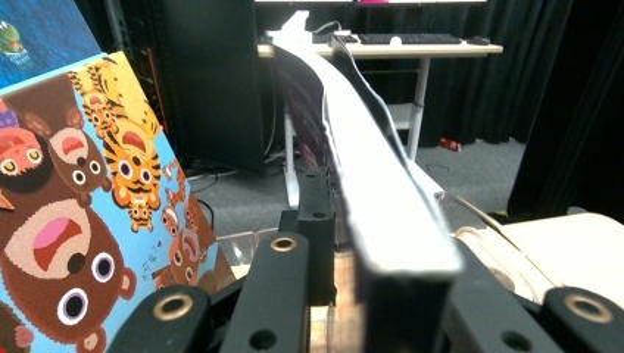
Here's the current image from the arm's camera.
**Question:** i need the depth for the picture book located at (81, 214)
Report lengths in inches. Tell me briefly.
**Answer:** The z-distance from the camera to the picture book located at (81, 214) is 4.6 in.

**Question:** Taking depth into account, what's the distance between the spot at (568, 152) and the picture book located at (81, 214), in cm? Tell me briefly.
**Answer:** The spot at (568, 152) and the picture book located at (81, 214) are 150.3 cm apart.

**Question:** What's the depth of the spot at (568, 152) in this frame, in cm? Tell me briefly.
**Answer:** Relative to the camera, the spot at (568, 152) sits at a depth of 119.0 cm.

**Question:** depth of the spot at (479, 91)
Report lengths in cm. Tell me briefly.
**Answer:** The distance between the lens and the spot at (479, 91) is 210.6 cm.

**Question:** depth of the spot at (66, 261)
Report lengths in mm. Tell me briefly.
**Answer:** The spot at (66, 261) appears at a camera distance of 108 mm.

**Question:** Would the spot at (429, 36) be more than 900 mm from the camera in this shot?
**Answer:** Yes

